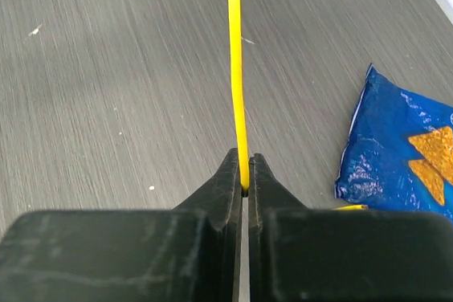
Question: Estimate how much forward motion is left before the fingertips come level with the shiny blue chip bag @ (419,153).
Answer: 135 mm

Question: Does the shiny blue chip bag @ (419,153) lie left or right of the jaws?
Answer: right

